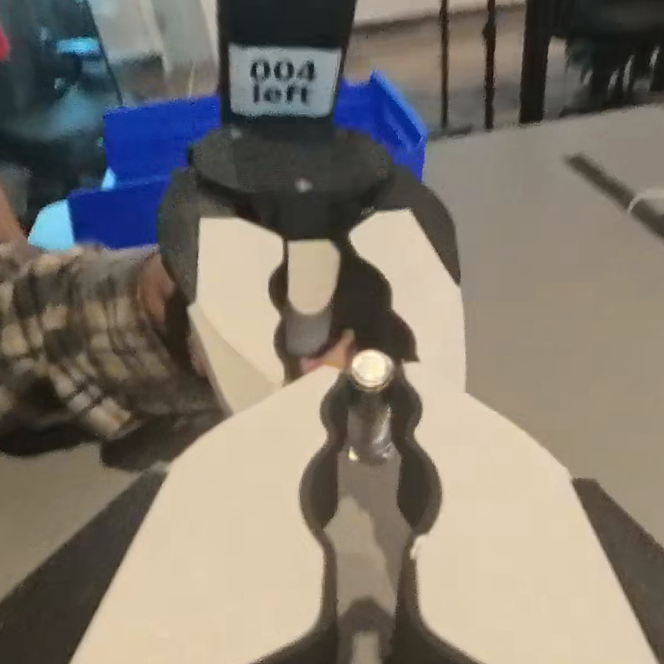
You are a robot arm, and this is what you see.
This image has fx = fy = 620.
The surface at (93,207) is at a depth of 20 in.
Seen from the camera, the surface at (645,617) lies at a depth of 3 in.
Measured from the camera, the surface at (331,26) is 9 in away.
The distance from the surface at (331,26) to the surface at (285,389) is 6 in.
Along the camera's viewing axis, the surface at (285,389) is 5 in out.
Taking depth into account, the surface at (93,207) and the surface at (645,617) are 19 in apart.
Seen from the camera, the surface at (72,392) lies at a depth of 15 in.
